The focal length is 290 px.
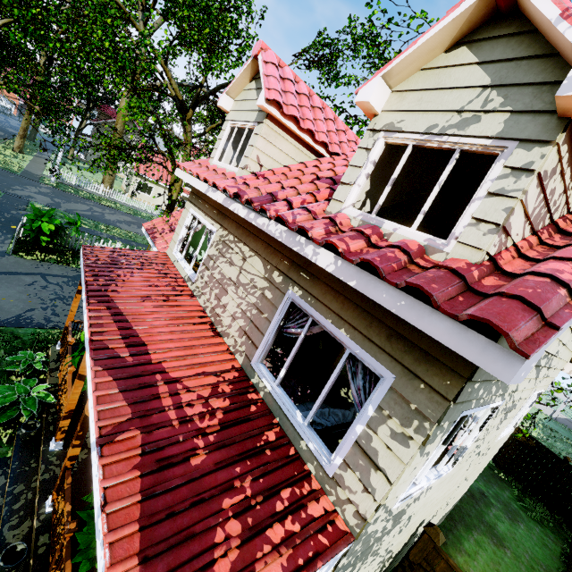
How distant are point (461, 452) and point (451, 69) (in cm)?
516

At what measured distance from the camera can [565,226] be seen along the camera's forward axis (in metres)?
3.20

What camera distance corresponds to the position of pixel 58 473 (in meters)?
5.33

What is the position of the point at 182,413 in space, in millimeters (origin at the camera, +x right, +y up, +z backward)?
(-1310, -1616, -3629)

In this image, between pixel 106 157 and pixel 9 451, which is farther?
pixel 106 157

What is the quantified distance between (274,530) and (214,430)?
48.8 inches

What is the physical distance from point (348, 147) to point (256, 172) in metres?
2.96

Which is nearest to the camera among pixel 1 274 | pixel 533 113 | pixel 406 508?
pixel 533 113

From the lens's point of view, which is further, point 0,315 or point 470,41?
point 0,315

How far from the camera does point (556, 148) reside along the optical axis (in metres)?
2.41

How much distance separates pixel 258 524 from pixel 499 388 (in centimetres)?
312

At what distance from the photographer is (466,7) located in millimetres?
2895

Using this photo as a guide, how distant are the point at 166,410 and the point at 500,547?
41.6ft

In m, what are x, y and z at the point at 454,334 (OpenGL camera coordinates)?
(1.28, -0.37, -2.17)

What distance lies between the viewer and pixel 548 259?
2.65 meters

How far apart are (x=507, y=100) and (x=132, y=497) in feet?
16.6

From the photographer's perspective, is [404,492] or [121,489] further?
[404,492]

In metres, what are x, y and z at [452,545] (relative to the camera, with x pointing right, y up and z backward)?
(5.03, -7.83, -8.62)

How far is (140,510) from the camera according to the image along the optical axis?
2.57 m

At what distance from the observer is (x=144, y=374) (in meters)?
4.01

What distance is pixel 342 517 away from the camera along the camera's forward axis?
3.01 m

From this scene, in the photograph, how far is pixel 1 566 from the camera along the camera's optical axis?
395 centimetres

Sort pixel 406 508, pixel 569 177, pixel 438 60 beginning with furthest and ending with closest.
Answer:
pixel 406 508 → pixel 438 60 → pixel 569 177
